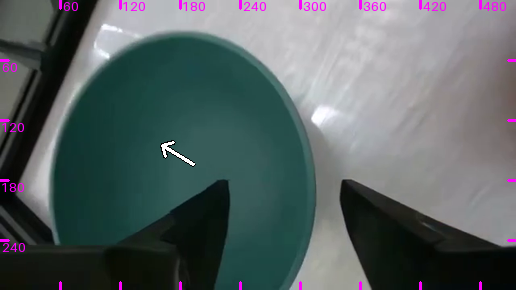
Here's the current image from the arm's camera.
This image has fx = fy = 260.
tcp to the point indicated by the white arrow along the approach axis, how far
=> 9.0 cm
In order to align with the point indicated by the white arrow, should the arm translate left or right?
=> Left
